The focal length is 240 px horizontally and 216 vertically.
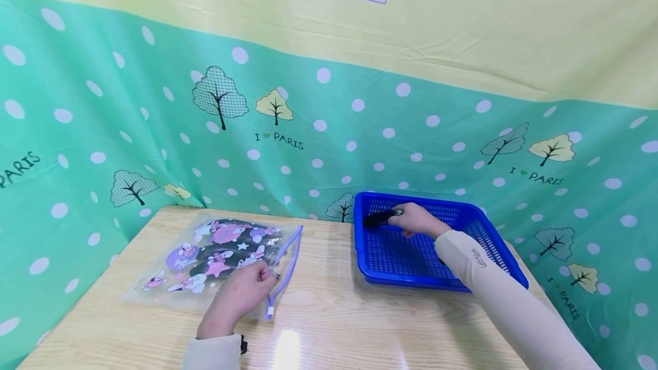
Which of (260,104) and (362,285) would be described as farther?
(362,285)

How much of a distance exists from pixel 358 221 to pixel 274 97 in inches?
13.45

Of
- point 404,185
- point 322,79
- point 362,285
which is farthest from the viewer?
point 404,185

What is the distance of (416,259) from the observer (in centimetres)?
60.5

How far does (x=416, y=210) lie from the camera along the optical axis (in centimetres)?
50.4

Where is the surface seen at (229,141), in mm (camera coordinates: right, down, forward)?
(-215, -101, 498)

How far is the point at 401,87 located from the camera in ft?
1.484

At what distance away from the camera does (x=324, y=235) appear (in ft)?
2.112

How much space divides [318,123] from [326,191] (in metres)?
0.207

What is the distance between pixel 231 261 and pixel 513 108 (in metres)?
0.654

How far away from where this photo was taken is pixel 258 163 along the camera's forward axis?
54.4cm

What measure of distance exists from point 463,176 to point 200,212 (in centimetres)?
69.9

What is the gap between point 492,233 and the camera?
0.585m

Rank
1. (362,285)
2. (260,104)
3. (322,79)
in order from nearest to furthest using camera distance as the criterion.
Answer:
(322,79) < (260,104) < (362,285)

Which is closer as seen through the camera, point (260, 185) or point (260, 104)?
point (260, 104)

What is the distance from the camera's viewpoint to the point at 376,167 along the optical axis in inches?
23.16

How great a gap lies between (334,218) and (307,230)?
85 millimetres

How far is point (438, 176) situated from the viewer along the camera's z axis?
23.51 inches

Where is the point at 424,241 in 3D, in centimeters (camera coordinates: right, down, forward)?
(24.9, 17.0, 65.1)

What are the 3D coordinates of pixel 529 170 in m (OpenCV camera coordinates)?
(0.460, -0.038, 0.559)

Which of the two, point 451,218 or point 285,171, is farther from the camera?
point 451,218

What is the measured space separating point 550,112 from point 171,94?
0.741 meters

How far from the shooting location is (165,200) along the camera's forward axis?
0.646m
